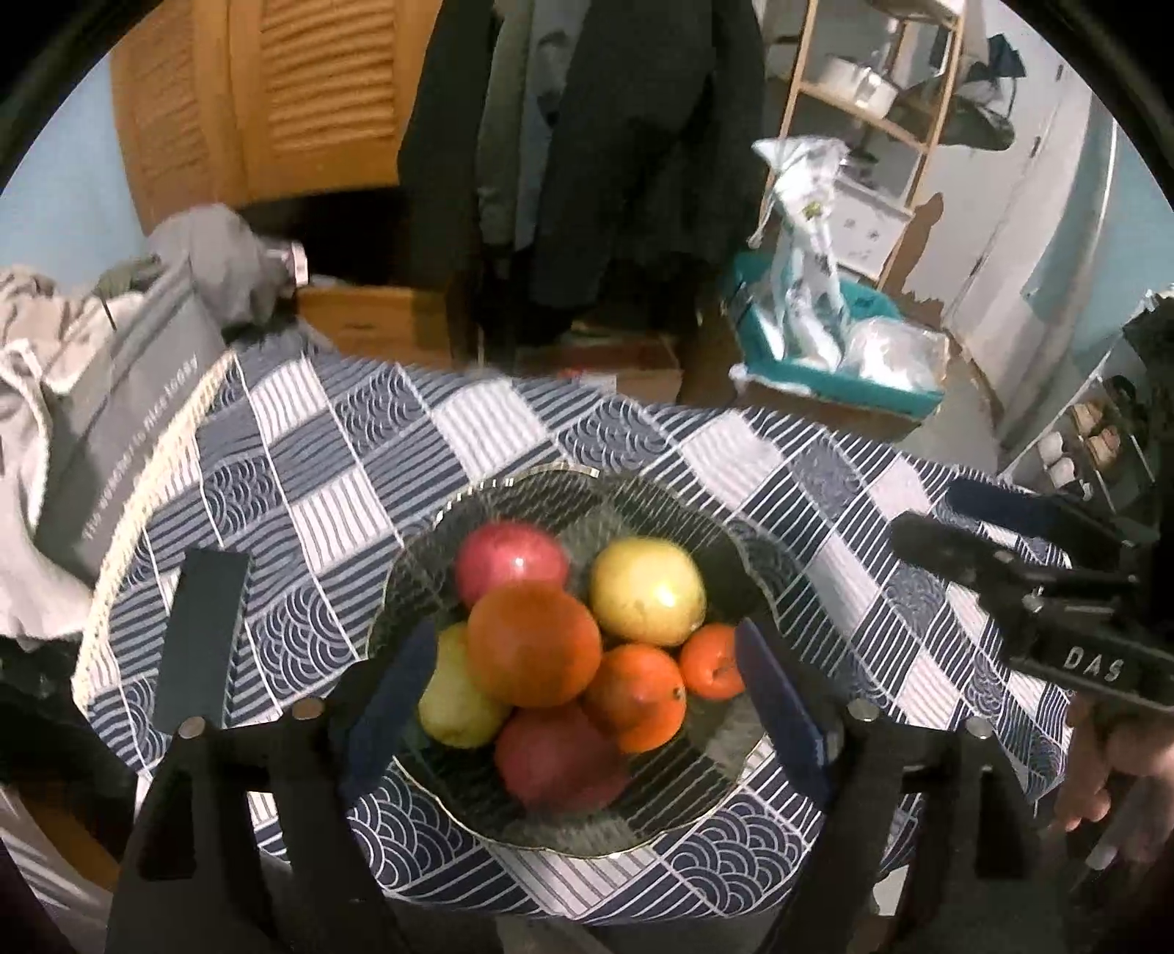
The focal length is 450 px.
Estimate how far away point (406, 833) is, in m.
0.195
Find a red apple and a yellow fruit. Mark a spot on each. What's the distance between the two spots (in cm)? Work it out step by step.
Red apple: at (503, 551), depth ≈ 25.1 cm
Yellow fruit: at (646, 584), depth ≈ 25.2 cm
Gap in the image plane ≈ 8.3 cm
Depth gap = 25.2 − 25.1 = 0.1 cm
Straight-line distance = √(gap in the image plane² + depth gap²) = √(8.3² + 0.1²) = 8.3 cm
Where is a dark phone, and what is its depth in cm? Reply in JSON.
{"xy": [210, 594], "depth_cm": 25.2}
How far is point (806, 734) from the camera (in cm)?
7.0
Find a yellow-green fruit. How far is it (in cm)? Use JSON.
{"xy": [458, 713], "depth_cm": 20.6}
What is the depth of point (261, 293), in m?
0.527
